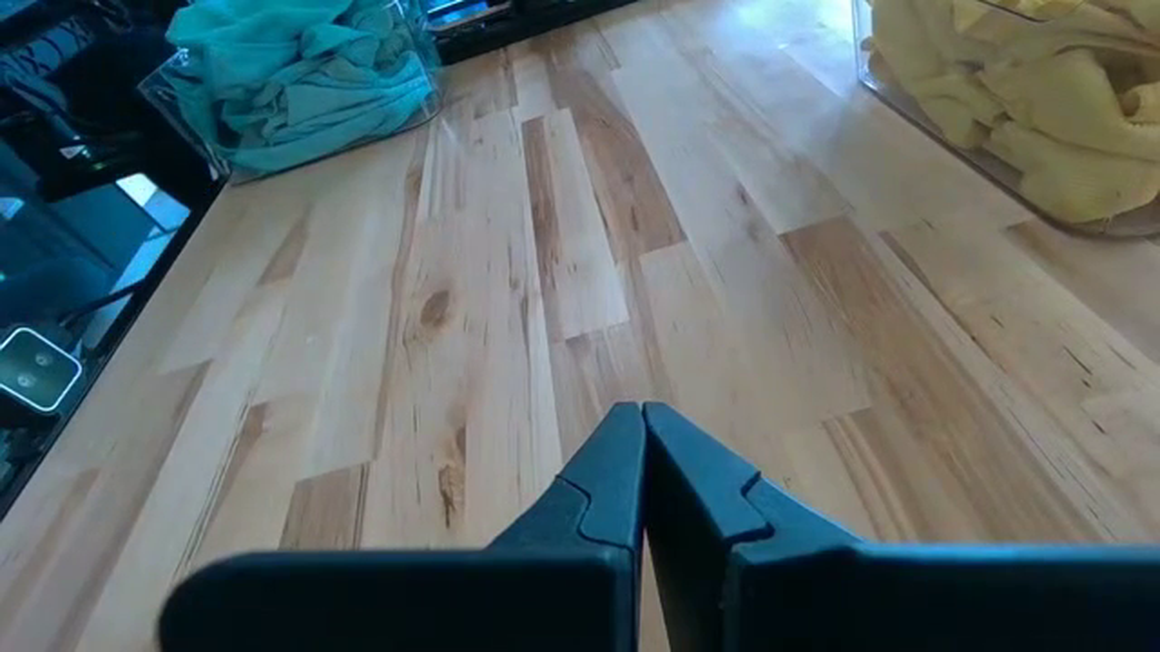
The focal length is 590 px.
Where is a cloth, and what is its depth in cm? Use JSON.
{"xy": [1034, 87], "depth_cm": 25.0}
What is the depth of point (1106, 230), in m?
0.257
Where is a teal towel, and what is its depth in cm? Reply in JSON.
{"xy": [299, 80], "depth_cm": 51.5}
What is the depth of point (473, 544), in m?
0.234
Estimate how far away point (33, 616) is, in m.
0.267
